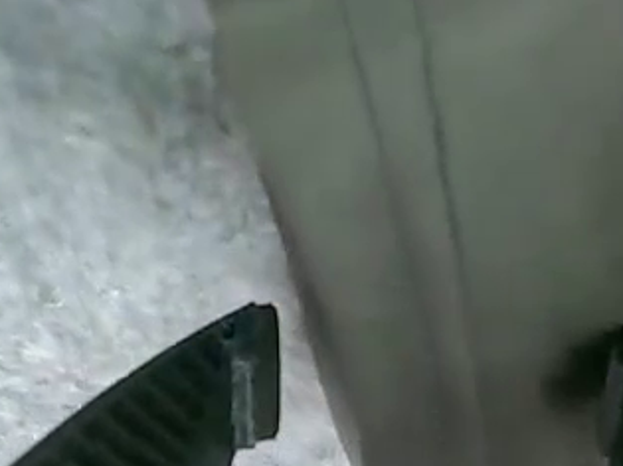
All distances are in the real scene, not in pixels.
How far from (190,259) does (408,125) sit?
42 millimetres

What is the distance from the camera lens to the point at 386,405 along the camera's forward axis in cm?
13.6

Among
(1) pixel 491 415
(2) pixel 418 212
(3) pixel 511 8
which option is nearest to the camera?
(3) pixel 511 8

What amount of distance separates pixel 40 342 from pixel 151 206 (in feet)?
0.13

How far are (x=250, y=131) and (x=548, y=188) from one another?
1.45 inches

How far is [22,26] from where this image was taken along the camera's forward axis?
10.8cm

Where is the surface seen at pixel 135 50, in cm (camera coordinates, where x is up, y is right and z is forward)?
(2.2, -2.1, 10.7)

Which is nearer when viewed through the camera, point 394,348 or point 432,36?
point 432,36

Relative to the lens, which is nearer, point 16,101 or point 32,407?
point 16,101

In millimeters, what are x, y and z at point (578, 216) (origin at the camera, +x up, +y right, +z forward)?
(2, 31, 104)

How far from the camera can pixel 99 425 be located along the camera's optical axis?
103 mm

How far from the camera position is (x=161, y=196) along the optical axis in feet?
0.40

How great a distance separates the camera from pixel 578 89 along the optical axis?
9.3 centimetres

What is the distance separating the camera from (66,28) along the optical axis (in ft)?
0.35

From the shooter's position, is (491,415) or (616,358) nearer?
(616,358)

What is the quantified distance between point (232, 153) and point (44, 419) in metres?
0.08

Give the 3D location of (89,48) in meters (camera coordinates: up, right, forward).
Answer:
(0.022, -0.027, 0.108)

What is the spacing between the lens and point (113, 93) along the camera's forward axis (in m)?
0.11

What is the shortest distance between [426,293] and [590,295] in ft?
0.07

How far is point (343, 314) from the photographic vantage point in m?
0.13

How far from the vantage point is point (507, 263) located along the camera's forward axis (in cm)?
11.1

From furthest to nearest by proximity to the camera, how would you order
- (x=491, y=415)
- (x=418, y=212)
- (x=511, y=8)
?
(x=491, y=415) → (x=418, y=212) → (x=511, y=8)

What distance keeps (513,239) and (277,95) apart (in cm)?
3.4
